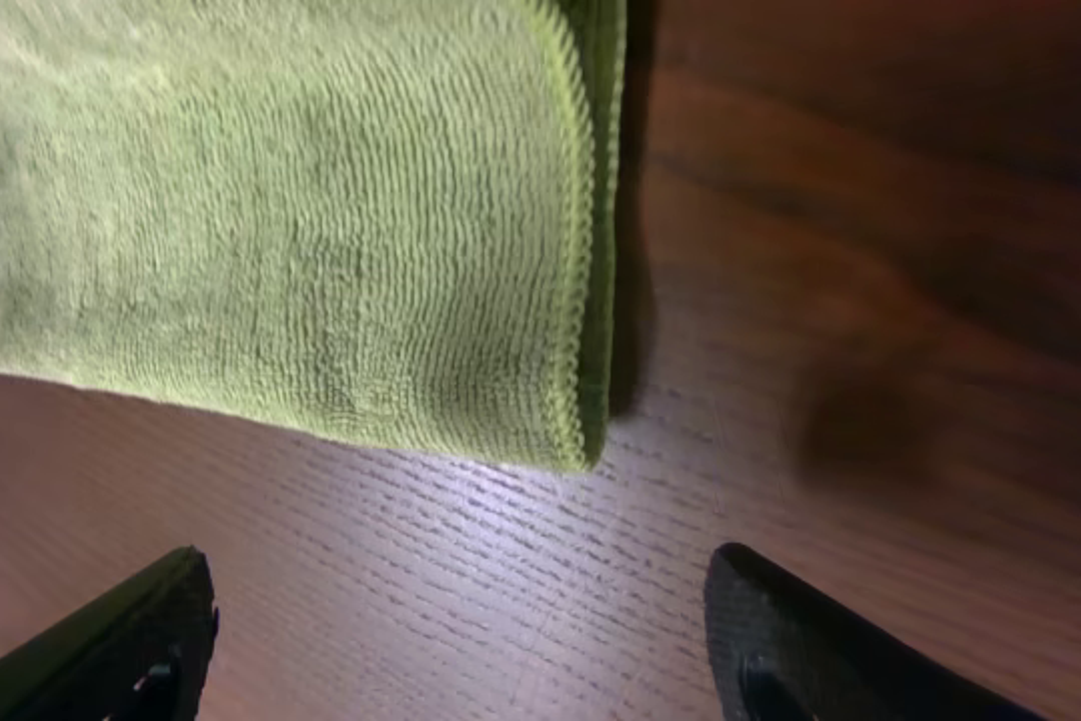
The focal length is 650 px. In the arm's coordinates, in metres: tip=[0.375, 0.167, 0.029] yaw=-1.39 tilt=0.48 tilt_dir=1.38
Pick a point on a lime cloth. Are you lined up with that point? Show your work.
Lime cloth: at (245, 209)
Going straight down, the gripper lands at: (541, 484)
Gap right in the picture ≈ -0.067 m
Gap up in the picture ≈ 0.053 m
Picture right, in the arm's axes = (cos(yaw), sin(yaw)) = (cos(-1.39), sin(-1.39)) = (0.180, -0.984)
Picture up, in the arm's axes = (-sin(yaw), cos(yaw)) = (0.984, 0.180)
Move = gap right · picture right + gap up · picture up = -0.067 · (0.180, -0.984) + 0.053 · (0.984, 0.180) = (0.040, 0.075) m
New position = tip + move = (0.375, 0.167) + (0.040, 0.075) = (0.415, 0.242) m
Distance to move = √(0.040² + 0.075²) = 0.085 m
Lined up (within 0.02 m)? 0.085 ≥ 0.02, so no
